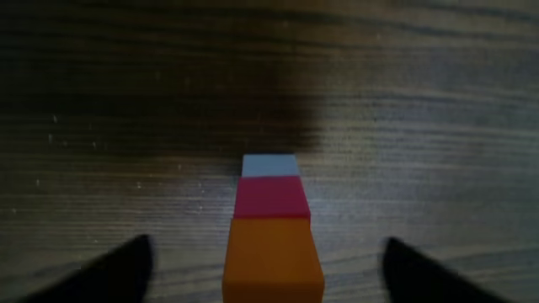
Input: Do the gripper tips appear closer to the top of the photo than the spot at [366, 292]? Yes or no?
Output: yes
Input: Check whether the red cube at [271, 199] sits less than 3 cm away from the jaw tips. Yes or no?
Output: yes
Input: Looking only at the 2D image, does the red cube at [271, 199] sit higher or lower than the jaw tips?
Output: higher
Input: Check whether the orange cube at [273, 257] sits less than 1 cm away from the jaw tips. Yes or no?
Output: no
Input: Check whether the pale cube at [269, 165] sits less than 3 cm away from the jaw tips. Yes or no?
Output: no
